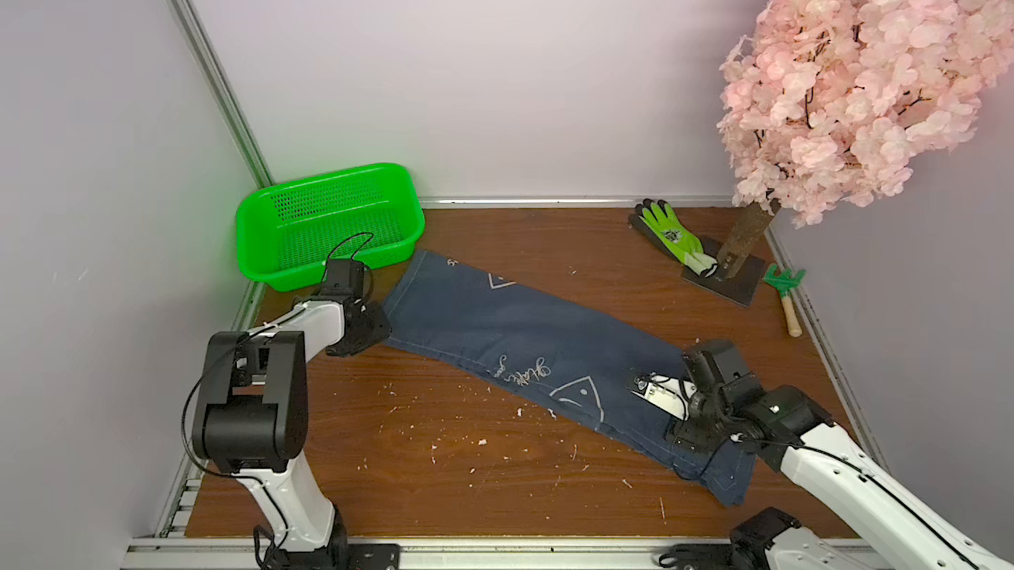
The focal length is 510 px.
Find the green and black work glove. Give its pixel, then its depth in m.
(694, 254), 1.104 m
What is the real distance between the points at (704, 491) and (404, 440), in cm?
49.5
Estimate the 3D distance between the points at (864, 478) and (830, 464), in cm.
2.8
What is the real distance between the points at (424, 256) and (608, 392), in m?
0.47
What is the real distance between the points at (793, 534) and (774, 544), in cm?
3.4
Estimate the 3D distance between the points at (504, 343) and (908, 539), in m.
0.63
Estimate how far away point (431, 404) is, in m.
0.92
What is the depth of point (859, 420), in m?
0.94
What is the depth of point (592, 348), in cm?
96.2
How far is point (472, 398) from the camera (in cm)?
92.5
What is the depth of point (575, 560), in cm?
77.3
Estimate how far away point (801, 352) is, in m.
0.98
